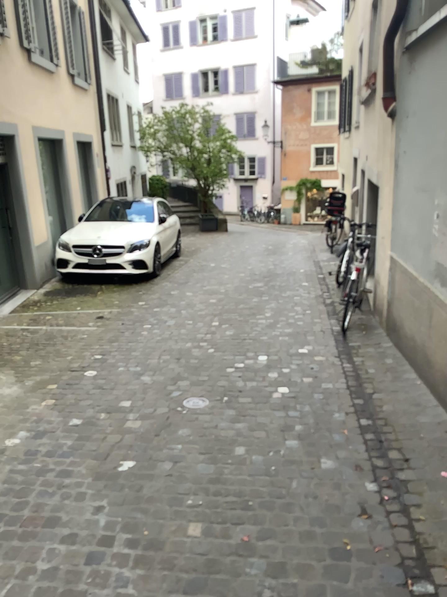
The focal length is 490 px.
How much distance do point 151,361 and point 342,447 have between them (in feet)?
6.92

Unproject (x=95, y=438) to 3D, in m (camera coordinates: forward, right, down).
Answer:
(3.09, -0.81, 0.93)

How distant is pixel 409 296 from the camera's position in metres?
4.16

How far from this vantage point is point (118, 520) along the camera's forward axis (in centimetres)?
232

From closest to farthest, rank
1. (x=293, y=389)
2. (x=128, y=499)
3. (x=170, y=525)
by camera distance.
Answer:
(x=170, y=525)
(x=128, y=499)
(x=293, y=389)

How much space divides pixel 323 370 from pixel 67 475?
2.25 metres

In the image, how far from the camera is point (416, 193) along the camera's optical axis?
3.99m

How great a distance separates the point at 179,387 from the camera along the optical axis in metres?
3.87

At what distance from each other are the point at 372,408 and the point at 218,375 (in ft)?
4.25

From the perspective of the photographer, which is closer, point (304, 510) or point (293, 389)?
point (304, 510)

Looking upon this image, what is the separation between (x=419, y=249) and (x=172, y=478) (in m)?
2.67

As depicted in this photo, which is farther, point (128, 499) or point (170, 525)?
point (128, 499)

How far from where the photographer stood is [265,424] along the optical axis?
322cm

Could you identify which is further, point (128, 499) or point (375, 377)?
point (375, 377)

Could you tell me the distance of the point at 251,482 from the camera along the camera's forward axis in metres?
2.59

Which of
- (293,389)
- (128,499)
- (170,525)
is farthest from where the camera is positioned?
(293,389)

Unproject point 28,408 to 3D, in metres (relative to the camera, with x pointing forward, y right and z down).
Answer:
(3.57, -1.43, 0.85)

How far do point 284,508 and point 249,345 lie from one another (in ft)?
8.29

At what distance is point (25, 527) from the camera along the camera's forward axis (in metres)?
2.28

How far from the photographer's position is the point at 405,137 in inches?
165

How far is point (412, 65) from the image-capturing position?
3898 millimetres

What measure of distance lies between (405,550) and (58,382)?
9.59ft

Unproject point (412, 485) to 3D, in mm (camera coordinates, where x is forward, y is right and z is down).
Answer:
(2520, 984, 1001)
